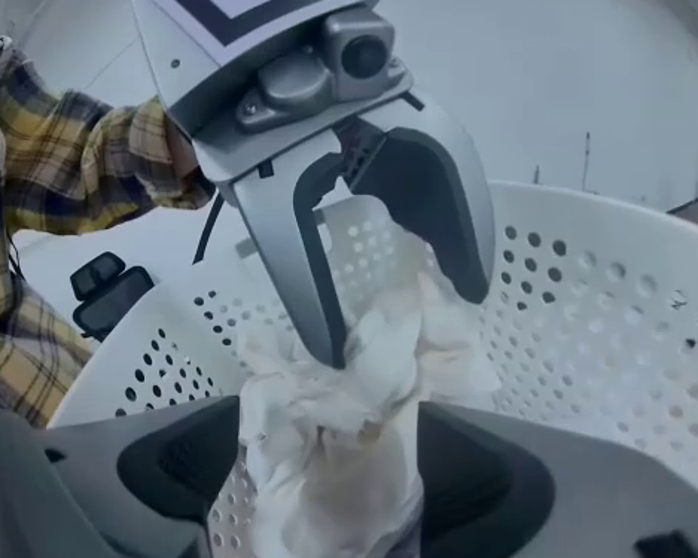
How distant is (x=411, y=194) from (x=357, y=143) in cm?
4.0

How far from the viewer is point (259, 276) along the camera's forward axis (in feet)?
0.620

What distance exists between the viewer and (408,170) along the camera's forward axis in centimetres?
11.4

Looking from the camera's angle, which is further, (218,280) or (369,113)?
(218,280)

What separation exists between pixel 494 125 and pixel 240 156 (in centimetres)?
129.7

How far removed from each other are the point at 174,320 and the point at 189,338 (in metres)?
0.021

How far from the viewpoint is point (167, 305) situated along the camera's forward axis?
15.1cm

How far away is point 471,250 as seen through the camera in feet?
0.375

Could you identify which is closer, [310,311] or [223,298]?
[310,311]

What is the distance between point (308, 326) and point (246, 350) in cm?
14.2

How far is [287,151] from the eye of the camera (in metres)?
0.096

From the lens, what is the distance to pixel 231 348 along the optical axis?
0.198m

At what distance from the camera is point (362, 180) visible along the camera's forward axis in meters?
0.128

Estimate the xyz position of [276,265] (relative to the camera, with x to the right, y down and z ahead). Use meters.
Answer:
(-0.033, -0.006, 0.099)

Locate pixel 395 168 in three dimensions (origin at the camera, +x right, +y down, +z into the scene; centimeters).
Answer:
(2.6, -6.1, 11.7)

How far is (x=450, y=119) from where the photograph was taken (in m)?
0.108

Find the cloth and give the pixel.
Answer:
[326,506]

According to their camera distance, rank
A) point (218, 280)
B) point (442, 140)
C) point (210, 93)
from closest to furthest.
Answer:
point (210, 93), point (442, 140), point (218, 280)
